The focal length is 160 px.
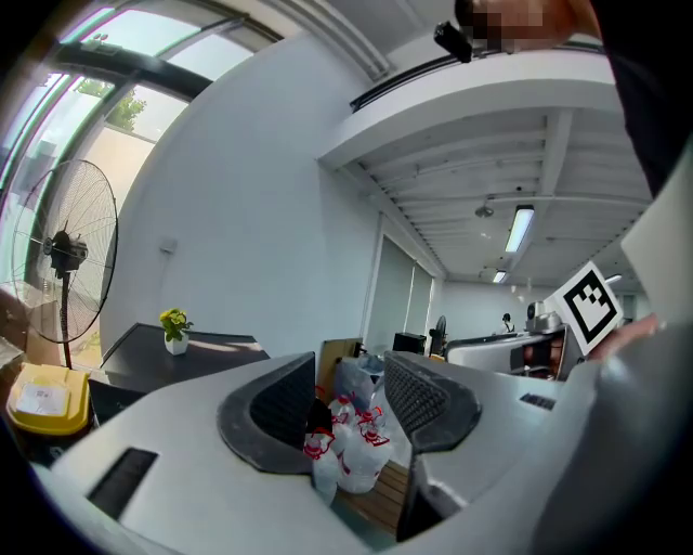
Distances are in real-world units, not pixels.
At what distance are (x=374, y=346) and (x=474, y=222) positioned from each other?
2533mm

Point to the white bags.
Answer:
(353,438)

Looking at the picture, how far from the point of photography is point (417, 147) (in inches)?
50.57

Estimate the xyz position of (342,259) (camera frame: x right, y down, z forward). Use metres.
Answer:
(-0.074, -0.166, 1.711)

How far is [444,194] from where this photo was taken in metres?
1.792

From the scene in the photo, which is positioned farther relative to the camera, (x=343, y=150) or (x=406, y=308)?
(x=406, y=308)

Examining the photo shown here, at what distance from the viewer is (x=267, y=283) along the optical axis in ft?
3.757

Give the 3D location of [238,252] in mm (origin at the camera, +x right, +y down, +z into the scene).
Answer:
(-753, -158, 977)

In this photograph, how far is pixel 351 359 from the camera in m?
1.694

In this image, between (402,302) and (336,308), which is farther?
(402,302)

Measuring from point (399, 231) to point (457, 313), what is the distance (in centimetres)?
347.9

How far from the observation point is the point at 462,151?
1132 millimetres

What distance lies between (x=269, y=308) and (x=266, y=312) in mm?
37

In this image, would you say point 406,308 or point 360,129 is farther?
point 406,308

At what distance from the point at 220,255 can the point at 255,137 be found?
0.953 metres

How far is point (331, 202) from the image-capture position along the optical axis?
155.5cm

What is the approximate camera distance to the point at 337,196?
160.2cm

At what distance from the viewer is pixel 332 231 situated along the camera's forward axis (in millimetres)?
1594
